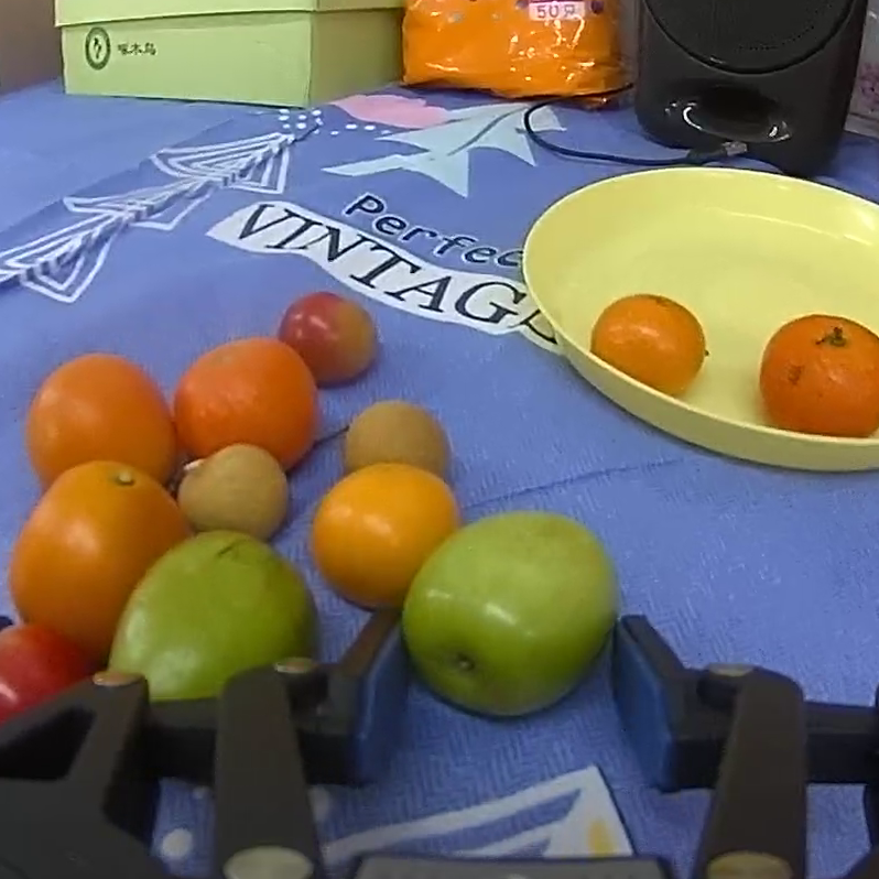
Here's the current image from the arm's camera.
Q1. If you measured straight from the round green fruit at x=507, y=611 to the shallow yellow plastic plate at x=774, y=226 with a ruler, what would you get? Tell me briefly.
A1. Roughly 27.6 cm.

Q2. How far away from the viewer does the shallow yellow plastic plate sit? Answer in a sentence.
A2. The depth is 34.4 cm.

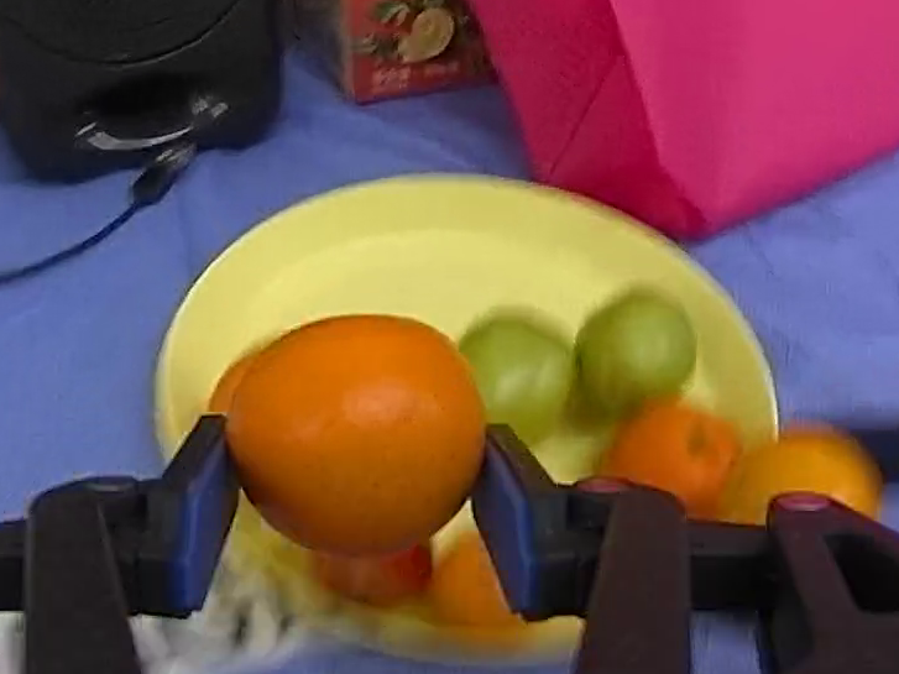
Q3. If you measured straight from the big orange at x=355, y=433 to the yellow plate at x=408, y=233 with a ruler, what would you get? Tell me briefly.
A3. Roughly 20.8 cm.

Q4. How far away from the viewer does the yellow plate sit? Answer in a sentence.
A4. The depth is 33.4 cm.

